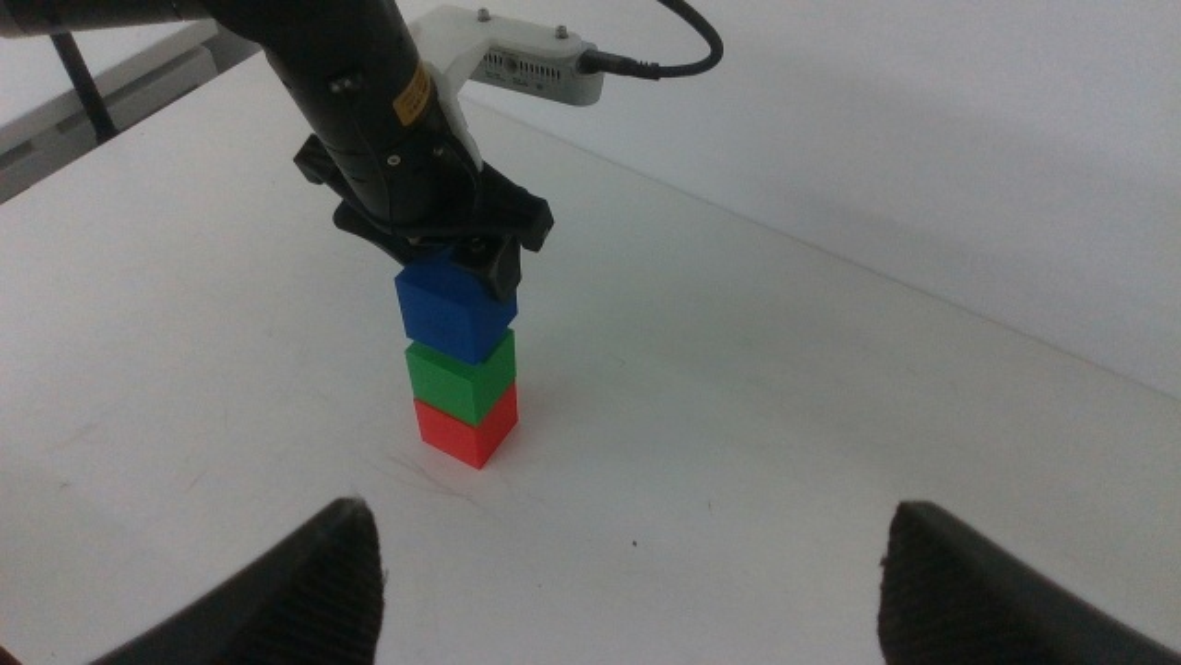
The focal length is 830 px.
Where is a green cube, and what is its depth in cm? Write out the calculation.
Location: (456, 386)
Edges: (412, 387), (516, 373)
Size in pixels = √((516 - 412)² + (387 - 373)²) = 105 px
Real size ≈ 6.8 cm
Depth = focal length × real size / size in pixels = 830 × 6.8 / 105 = 53.8 cm
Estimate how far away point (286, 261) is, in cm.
70.3
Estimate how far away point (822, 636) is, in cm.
52.3
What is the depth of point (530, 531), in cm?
55.8
